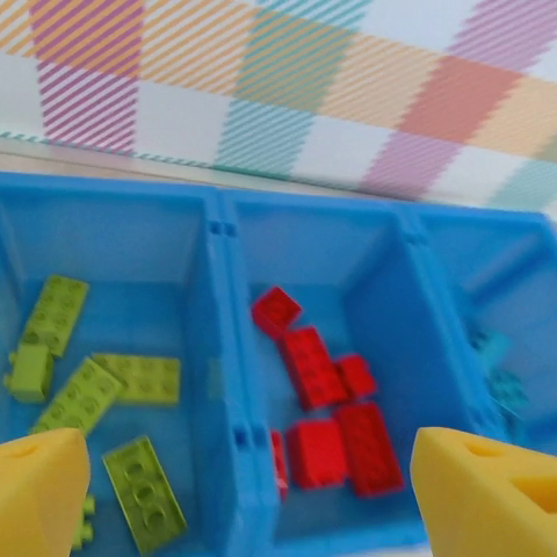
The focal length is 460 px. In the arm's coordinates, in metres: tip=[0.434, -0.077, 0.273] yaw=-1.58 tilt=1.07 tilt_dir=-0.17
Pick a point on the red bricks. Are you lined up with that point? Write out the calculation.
Red bricks: at (318, 381)
Where the gripper would land if lowered vertically: (146, 542)
Error right in the image: about 0.122 m
Error up in the image: about 0.114 m
Image right, in the arm's axes = (cos(yaw), sin(yaw)) = (cos(-1.58), sin(-1.58)) = (-0.009, -1.000)
Image up, in the arm's axes = (-sin(yaw), cos(yaw)) = (1.000, -0.009)
Move = error right * image right + error up * image up = 0.122 * (-0.009, -1.000) + 0.114 * (1.000, -0.009) = (0.113, -0.123) m
New position = tip + move = (0.434, -0.077) + (0.113, -0.123) = (0.547, -0.200) m
Length of the move = sqrt(0.113^2 + (-0.123)^2) = 0.167 m
Lined up (within 0.02 m)? 0.167 >= 0.02, so no
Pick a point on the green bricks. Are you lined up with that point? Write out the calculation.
Green bricks: at (84, 393)
Where the gripper would land if lowered vertically: (146, 542)
Error right in the image: about -0.052 m
Error up in the image: about 0.087 m
Image right, in the arm's axes = (cos(yaw), sin(yaw)) = (cos(-1.58), sin(-1.58)) = (-0.009, -1.000)
Image up, in the arm's axes = (-sin(yaw), cos(yaw)) = (1.000, -0.009)
Move = error right * image right + error up * image up = -0.052 * (-0.009, -1.000) + 0.087 * (1.000, -0.009) = (0.087, 0.051) m
New position = tip + move = (0.434, -0.077) + (0.087, 0.051) = (0.521, -0.026) m
Length of the move = sqrt(0.087^2 + 0.051^2) = 0.101 m
Lined up (within 0.02 m)? 0.101 >= 0.02, so no
